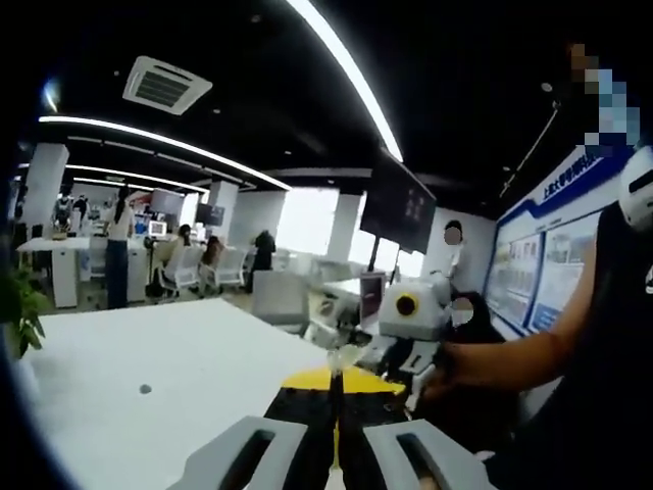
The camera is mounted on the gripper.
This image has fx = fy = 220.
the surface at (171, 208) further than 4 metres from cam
No
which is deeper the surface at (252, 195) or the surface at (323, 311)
surface at (252, 195)
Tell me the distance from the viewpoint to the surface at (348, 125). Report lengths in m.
2.43
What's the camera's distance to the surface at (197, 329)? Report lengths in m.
0.74
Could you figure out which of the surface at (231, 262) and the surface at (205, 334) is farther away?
surface at (231, 262)
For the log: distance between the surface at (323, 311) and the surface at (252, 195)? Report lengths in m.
4.76
